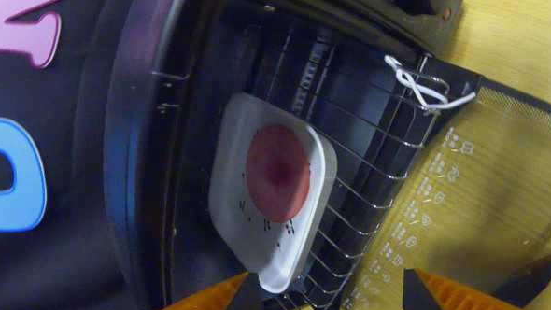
Tell me how far into the scene point (319, 249) sits, measured from the camera.
Somewhere near 231 mm.
Seen from the camera, which is farther off, point (259, 7) or point (481, 220)?
Point (481, 220) sits farther back.
Is it the round red food at (273, 192) or point (399, 85) that's farther from the camera?
the round red food at (273, 192)
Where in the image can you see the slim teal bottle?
I can't spot any slim teal bottle.
